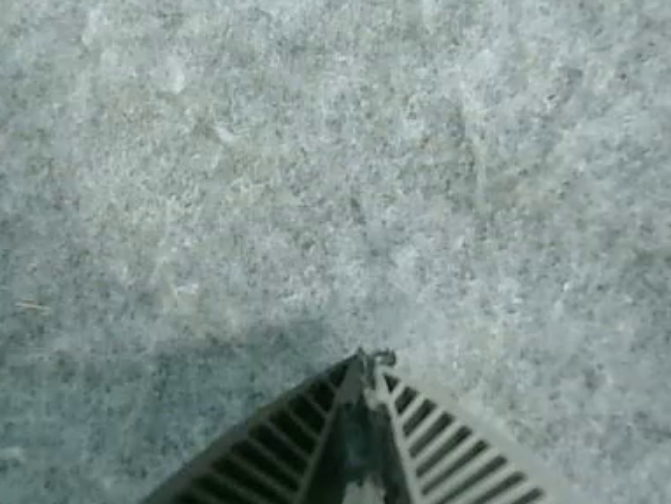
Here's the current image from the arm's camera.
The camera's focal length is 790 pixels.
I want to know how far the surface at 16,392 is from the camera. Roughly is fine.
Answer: 14 centimetres.
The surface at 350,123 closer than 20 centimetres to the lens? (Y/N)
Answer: Y.
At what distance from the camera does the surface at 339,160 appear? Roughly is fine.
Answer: 14 centimetres.
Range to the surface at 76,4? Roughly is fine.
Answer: 15 centimetres.
